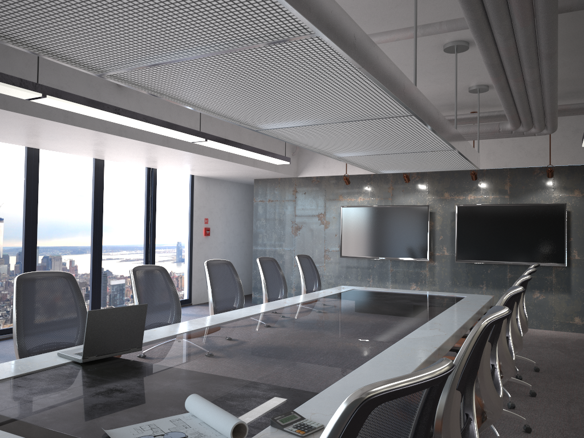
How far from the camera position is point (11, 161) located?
6.77 meters

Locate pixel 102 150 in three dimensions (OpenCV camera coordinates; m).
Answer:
(-2.58, -0.94, 6.91)

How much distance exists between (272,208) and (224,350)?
724 cm

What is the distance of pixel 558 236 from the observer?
25.2 ft

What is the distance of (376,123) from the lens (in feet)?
13.0

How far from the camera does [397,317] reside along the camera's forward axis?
13.9ft

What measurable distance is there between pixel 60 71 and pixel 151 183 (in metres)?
3.95

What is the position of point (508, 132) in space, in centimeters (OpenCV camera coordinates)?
(285, -114, 666)

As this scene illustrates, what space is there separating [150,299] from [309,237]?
5951 millimetres

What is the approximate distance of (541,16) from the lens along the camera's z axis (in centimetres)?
313

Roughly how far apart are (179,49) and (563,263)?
712 cm

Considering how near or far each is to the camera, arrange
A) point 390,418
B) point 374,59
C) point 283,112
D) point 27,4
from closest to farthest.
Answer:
point 390,418
point 27,4
point 374,59
point 283,112

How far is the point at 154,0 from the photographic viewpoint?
75.2 inches

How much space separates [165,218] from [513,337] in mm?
6602

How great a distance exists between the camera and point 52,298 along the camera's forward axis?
131 inches

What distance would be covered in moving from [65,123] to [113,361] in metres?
3.39

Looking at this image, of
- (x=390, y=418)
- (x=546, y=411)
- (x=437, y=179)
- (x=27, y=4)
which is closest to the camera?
(x=390, y=418)

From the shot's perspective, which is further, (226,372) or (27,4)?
(226,372)

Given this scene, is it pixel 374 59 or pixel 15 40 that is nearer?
pixel 15 40

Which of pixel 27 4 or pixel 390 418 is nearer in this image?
pixel 390 418

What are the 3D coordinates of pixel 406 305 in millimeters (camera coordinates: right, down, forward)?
(1120, 852, 4956)

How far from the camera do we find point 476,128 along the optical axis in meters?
6.68

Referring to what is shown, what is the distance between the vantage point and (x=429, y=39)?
4.93 metres
